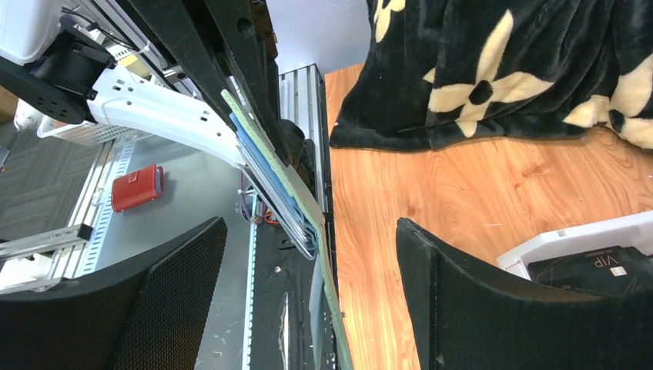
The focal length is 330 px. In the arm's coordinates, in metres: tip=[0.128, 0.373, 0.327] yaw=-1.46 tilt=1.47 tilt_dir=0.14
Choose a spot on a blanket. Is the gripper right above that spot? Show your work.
Blanket: pixel (515, 68)
Spot straight below the gripper: (310, 226)
Gap right in the image ≈ 0.190 m
Gap up in the image ≈ 0.265 m
Image right, in the arm's axes = (cos(yaw), sin(yaw)) = (cos(-1.46), sin(-1.46)) = (0.111, -0.994)
Image up, in the arm's axes = (-sin(yaw), cos(yaw)) = (0.994, 0.111)
Move = gap right * image right + gap up * image up = 0.190 * (0.111, -0.994) + 0.265 * (0.994, 0.111) = (0.285, -0.159) m
New position = tip + move = (0.128, 0.373) + (0.285, -0.159) = (0.413, 0.214) m
Distance to move = sqrt(0.285^2 + (-0.159)^2) = 0.326 m
Lined up (within 0.02 m)? 0.326 >= 0.02, so no
